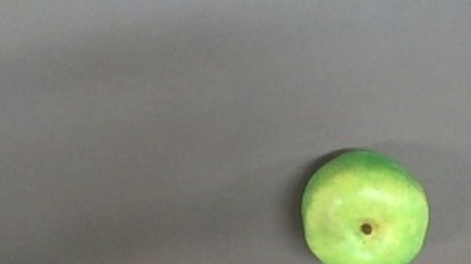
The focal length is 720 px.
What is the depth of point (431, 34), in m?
0.464
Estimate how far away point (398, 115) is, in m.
0.483
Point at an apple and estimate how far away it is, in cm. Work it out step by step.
Location: (366, 215)
Endpoints: (305, 186), (422, 245)
Size in pixels = sqrt((422 - 305)**2 + (245 - 186)**2) = 131 px
Actual size ~ 8.3 cm
Depth = focal length * actual size / size in pixels = 720 * 8.3 / 131 = 45.6 cm
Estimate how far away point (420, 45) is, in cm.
46.7
